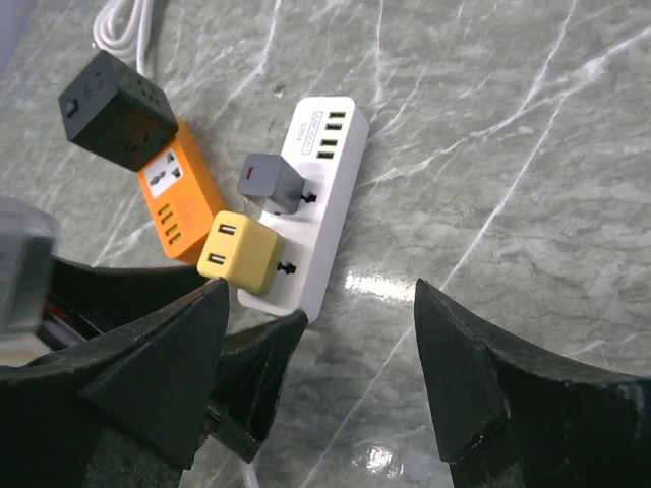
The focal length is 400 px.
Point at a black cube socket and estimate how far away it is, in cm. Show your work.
Location: (118, 116)
Endpoints: (90, 152), (145, 77)
Apparent size = √((145 − 90)² + (152 − 77)²) = 93 px
Physical size ≈ 7.5 cm
Depth = focal length × physical size ÷ apparent size = 400 × 7.5 ÷ 93 = 32.3 cm
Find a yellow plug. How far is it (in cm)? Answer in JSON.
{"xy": [242, 249], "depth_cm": 22.9}
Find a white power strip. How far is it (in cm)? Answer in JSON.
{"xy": [327, 137], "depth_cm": 27.7}
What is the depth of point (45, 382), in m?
0.058
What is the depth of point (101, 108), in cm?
28.8
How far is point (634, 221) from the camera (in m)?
0.218
